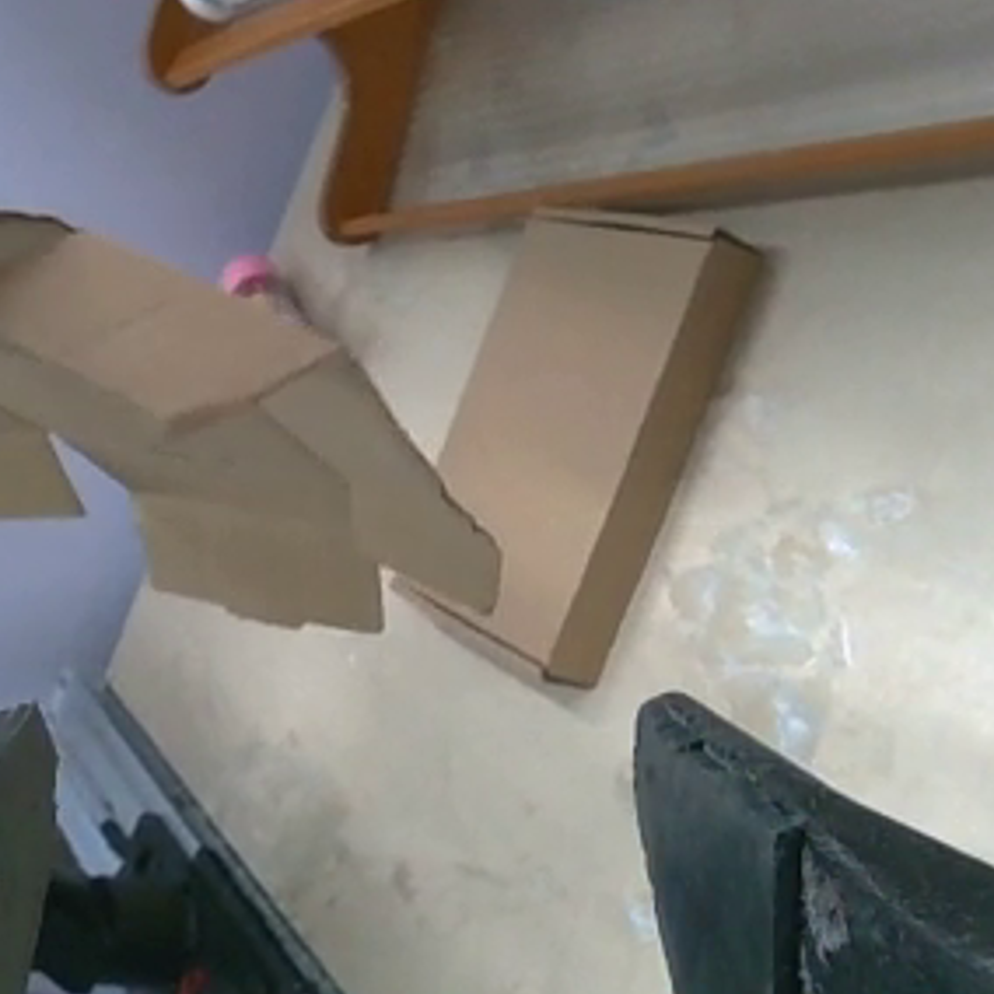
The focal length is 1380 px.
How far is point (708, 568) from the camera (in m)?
0.573
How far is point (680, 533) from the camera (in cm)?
58.9
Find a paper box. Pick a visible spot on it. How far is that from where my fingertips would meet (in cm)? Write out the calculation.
Where the fingertips would meet: pixel (334, 700), depth ≈ 15.0 cm
Paper box: pixel (621, 309), depth ≈ 60.7 cm
Forward = object depth - fingertip depth = 60.7 - 15.0 = 45.7 cm
Right of the fingertips ≈ 12.3 cm
Down from the fingertips ≈ -12.4 cm
Distance = sqrt(forward^2 + right^2 + down^2) = sqrt(45.7^2 + 12.3^2 + (-12.4)^2) = 48.9 cm
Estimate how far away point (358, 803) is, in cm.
73.4
